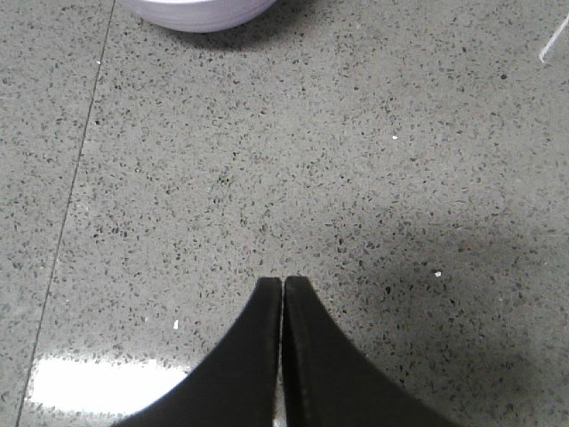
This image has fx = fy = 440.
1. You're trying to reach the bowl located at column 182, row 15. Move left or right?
left
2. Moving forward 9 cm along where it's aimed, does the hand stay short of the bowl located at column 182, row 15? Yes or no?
yes
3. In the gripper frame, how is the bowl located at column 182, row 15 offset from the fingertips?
left by 4.9 cm, up by 7.7 cm, forward by 13.9 cm
